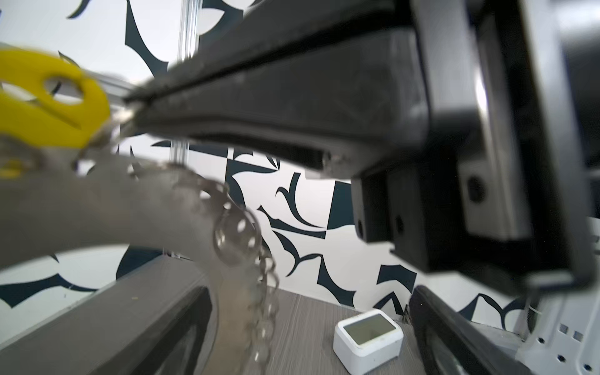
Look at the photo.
Straight-line distance, the white box at (368, 336) to the surface at (324, 281)? Report lengths in m. Return JSON.
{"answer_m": 0.224}
Work out whether the surface at (316, 194) or the white box at (368, 336) is the more distant one. Return JSON.
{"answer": "surface at (316, 194)"}
Guess how far the surface at (65, 348) is from the lens. Report lengths in m. Return JSON.
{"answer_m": 0.337}
what is distance of the surface at (277, 192) to the camera
Report lengths in m. Return JSON.
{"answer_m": 0.610}
Compute the depth of the surface at (139, 271) in camera coordinates. Report lengths in m. Return JSON.
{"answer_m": 0.535}
Could you estimate how far the surface at (69, 361) is from the camera? Report lengths in m. Return JSON.
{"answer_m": 0.320}
How much distance separates the camera from the surface at (324, 281)? Report lengths in m. Return JSON.
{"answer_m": 0.615}
What is the true 3D distance from the surface at (316, 194) to the surface at (65, 348)? Report lengths in m. Return JSON.
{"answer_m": 0.531}
